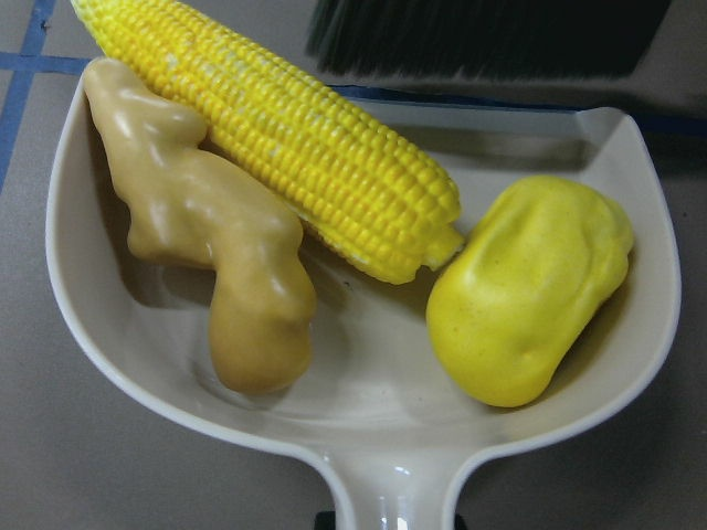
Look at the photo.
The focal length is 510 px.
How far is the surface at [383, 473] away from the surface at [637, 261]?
Best guess: 0.128 m.
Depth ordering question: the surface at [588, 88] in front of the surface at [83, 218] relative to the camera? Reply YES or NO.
NO
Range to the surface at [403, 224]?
It's about 0.175 m away.
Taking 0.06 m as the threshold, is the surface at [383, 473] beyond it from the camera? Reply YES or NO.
YES
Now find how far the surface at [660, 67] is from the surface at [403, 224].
Best guess: 0.194 m.
